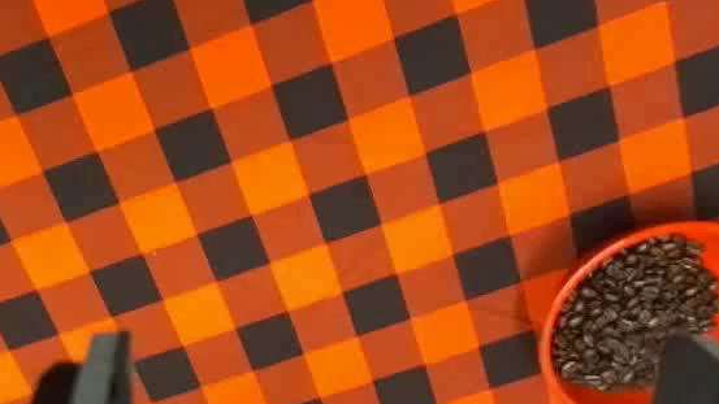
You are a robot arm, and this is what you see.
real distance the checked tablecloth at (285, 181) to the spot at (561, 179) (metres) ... 0.187
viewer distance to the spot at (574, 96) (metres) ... 0.658
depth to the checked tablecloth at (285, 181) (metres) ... 0.654
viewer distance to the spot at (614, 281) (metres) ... 0.706
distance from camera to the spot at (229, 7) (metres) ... 0.602
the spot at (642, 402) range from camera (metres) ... 0.752
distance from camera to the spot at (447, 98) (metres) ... 0.647
